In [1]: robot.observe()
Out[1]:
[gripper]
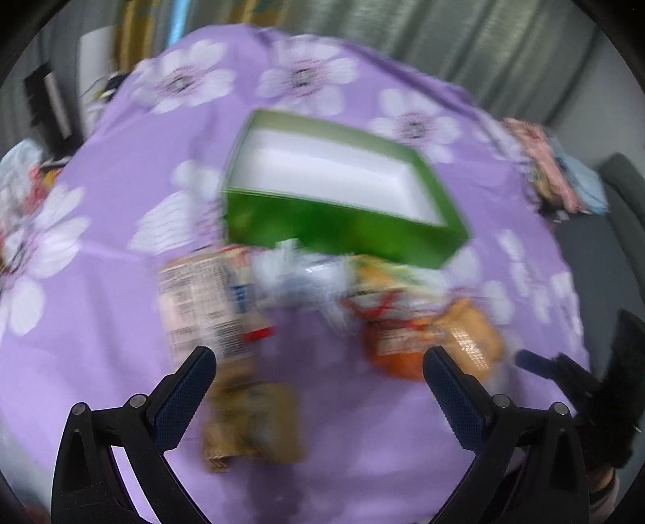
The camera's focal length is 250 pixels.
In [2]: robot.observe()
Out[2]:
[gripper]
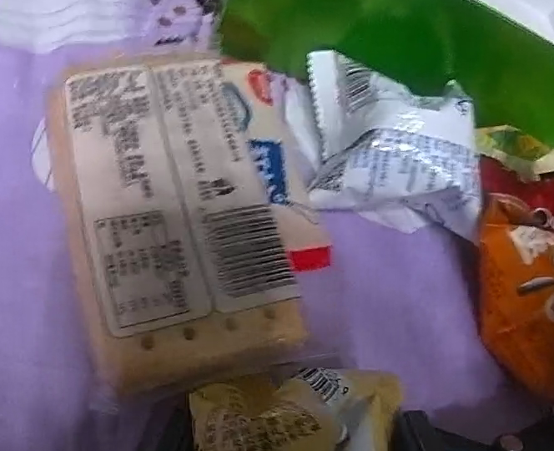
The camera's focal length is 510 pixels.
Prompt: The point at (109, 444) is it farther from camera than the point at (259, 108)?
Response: no

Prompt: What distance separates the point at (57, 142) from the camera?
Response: about 14 centimeters

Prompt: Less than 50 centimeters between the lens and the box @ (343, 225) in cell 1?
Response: yes

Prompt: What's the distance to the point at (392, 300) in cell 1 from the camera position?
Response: about 19 centimeters

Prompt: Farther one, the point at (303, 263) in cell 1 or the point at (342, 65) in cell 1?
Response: the point at (342, 65) in cell 1

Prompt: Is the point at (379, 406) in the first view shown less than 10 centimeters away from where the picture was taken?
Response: no

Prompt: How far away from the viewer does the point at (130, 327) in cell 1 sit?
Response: about 16 centimeters

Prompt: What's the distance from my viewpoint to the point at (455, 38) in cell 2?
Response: about 19 centimeters

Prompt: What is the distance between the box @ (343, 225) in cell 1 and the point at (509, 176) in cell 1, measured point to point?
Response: about 63 centimeters

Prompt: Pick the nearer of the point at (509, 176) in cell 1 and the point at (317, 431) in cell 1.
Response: the point at (317, 431) in cell 1

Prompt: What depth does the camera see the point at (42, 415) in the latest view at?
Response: about 12 centimeters

